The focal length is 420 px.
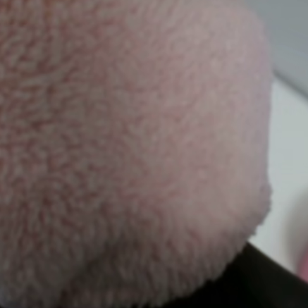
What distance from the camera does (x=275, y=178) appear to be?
316 millimetres

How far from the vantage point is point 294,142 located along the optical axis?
0.320 m

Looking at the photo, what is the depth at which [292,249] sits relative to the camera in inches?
12.45

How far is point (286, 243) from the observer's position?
0.316 m

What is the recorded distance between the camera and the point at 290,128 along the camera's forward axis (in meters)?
0.319

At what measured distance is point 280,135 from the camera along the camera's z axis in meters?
0.318
